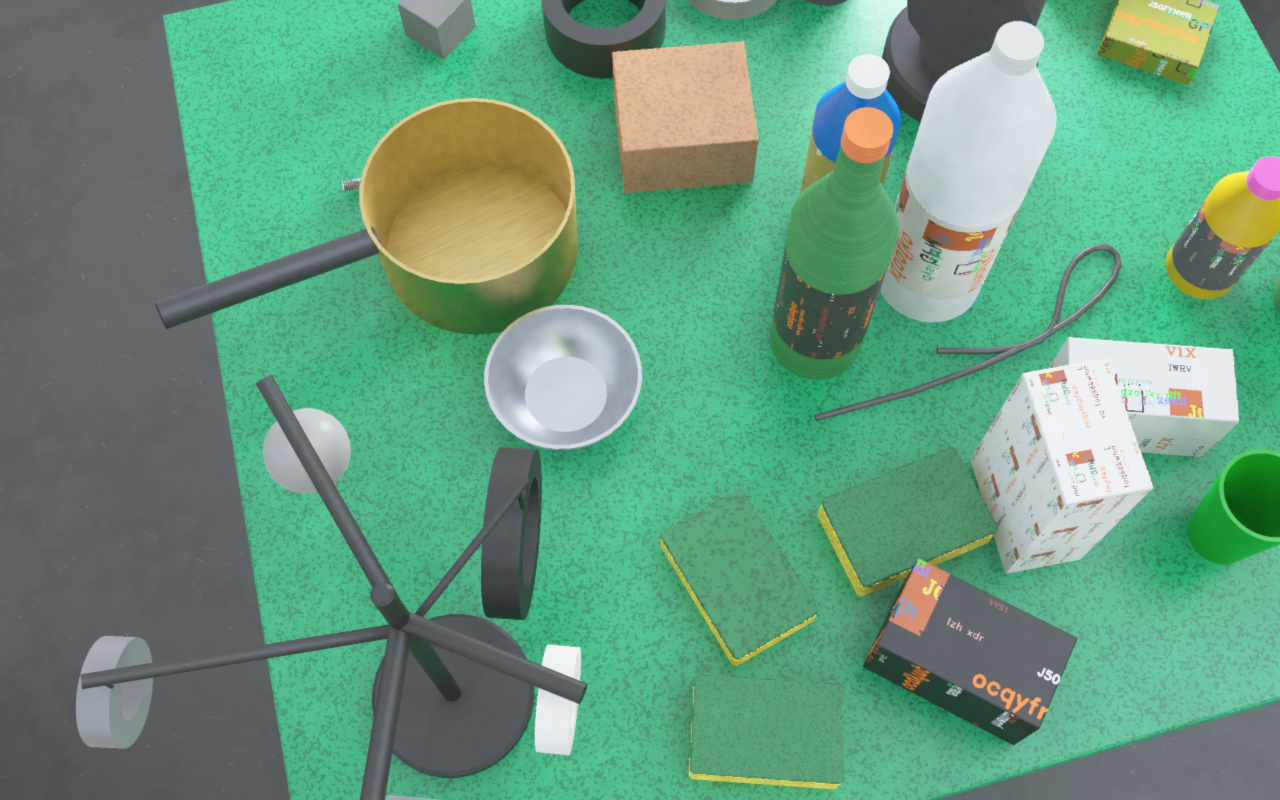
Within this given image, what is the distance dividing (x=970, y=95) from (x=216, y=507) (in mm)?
1341

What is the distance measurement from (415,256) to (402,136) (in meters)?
0.10

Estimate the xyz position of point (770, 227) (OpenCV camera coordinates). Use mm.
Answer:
(112, -148, 1160)

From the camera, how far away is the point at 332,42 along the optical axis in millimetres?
1241

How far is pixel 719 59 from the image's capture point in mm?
1150

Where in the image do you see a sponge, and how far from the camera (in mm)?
[906, 520], 1022 mm

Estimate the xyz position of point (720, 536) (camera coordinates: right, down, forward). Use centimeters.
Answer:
(6.1, 10.3, 102.4)

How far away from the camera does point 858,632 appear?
3.355 feet

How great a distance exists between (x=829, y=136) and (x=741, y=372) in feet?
0.67

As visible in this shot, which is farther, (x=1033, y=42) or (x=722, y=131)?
(x=722, y=131)

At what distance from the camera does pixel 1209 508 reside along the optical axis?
99.1 centimetres

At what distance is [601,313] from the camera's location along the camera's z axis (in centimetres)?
108.4

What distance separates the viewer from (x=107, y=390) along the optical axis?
6.469 feet

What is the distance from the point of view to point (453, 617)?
101.6 cm

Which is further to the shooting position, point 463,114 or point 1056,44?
point 1056,44

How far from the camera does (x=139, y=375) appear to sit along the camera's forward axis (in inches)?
77.97

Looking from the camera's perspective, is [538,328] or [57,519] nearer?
[538,328]

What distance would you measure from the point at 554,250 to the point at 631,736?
0.38 m

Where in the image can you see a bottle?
(1227, 232)
